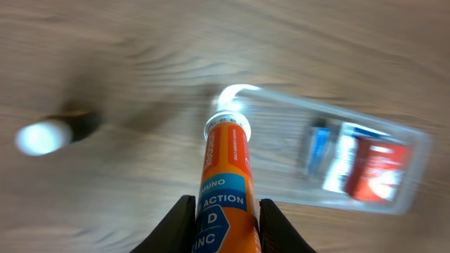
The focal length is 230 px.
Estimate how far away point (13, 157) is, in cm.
29.6
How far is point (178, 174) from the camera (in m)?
0.35
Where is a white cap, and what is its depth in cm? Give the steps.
Position in the image: (44, 136)
Edges: (38, 122), (49, 152)
Size in pixels = √((49 − 38)² + (152 − 122)²) = 32 px
Real size ≈ 2.8 cm
Depth = focal length × real size / size in pixels = 230 × 2.8 / 32 = 20.1 cm
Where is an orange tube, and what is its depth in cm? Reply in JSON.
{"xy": [226, 221], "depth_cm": 7.9}
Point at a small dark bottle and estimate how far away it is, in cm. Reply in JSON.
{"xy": [61, 129], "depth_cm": 21.1}
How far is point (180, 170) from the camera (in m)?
0.35
